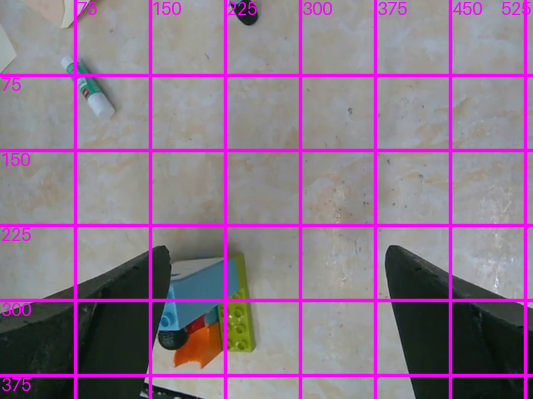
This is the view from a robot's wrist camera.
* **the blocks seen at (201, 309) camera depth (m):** 0.29
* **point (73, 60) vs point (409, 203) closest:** point (409, 203)
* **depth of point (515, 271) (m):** 0.27
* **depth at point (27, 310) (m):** 0.08
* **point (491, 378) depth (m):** 0.07
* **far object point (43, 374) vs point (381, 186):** point (381, 186)
